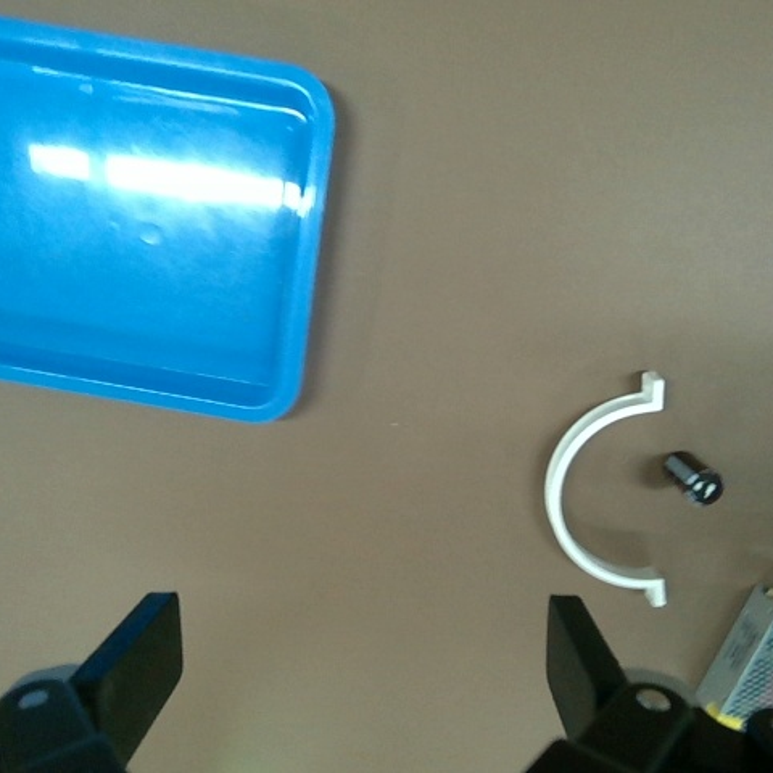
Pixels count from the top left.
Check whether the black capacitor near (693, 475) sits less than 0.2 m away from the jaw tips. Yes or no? No.
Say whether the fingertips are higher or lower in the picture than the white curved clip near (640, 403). The fingertips are lower in the picture.
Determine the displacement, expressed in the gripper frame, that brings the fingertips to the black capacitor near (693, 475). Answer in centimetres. You'd move 23.0 cm right, 2.7 cm down and 30.7 cm forward.
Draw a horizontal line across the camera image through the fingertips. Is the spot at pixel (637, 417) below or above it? The spot at pixel (637, 417) appears above the fingertips in the camera image.
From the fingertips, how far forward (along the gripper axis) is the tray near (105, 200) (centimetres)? 34.0 cm forward.
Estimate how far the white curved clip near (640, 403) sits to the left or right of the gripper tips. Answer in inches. Roughly 7.7 in right.
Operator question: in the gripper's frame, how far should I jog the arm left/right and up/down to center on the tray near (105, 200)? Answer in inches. In the gripper frame, pointing the fingers straight at the tray near (105, 200) calls for a shift of 8.8 in left and 7.3 in up.
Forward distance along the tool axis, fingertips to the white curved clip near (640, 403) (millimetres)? It's 328 mm.
